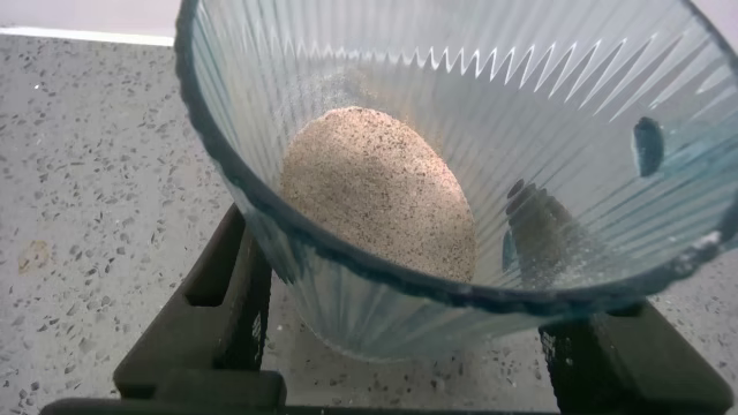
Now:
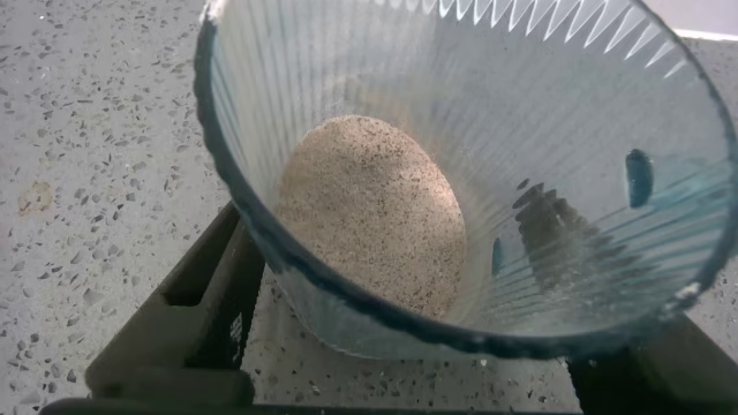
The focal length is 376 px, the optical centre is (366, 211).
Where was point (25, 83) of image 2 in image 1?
[23, 149]
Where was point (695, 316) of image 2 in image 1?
hidden
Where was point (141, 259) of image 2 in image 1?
[131, 308]
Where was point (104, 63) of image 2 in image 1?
[94, 127]
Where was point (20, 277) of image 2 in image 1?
[20, 330]
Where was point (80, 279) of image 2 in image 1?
[75, 329]
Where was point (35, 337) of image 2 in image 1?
[35, 385]
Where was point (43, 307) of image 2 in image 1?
[42, 357]
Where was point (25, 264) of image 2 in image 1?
[25, 318]
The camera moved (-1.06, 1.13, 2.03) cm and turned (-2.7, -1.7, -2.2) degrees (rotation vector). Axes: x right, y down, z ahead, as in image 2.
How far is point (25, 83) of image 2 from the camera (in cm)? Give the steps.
Same point in image 1: (23, 149)
Lens distortion: small
With the camera's turn undone = (23, 149) rotated by (2.7, 1.7, 2.2) degrees = (43, 120)
Shift in y = 120 - 83 = 37 px
Pixels from centre = 120 - 211 = -91 px
Depth = (focal length · move down - pixels from centre · move ahead) / shift = (376 · 1.13 - (-91) · 2.03) / 37 = (424.88 - (-184.73)) / 37 = 609.61 / 37 = 16.5 cm
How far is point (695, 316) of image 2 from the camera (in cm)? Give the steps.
Same point in image 1: hidden, so can't triangulate
Depth ≈ 16.8 cm
